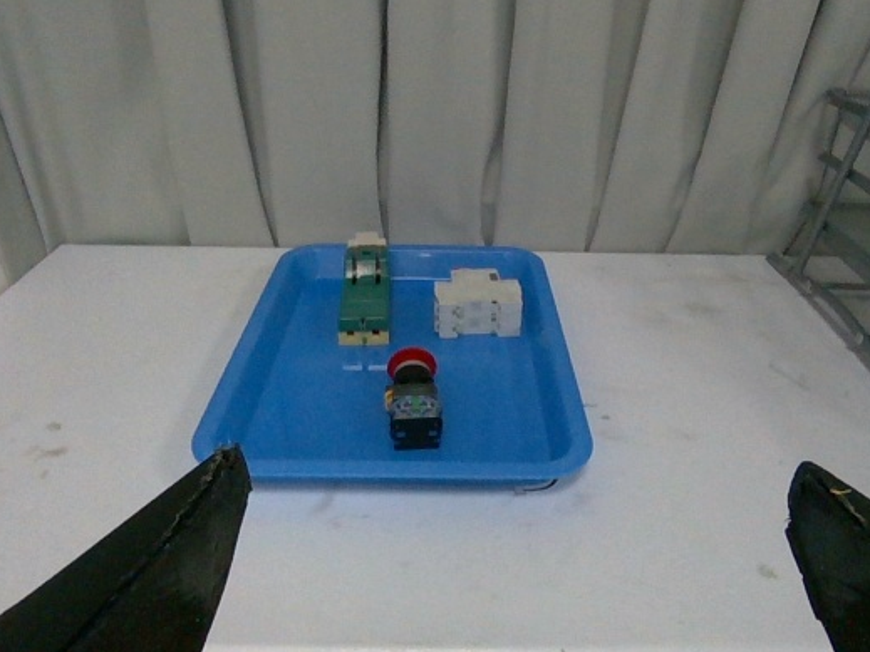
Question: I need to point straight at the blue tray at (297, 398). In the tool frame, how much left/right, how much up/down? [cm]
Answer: Move 12.6 centimeters to the left and 25.1 centimeters down.

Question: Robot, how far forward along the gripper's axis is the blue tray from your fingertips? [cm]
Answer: Close to 34.7 centimeters.

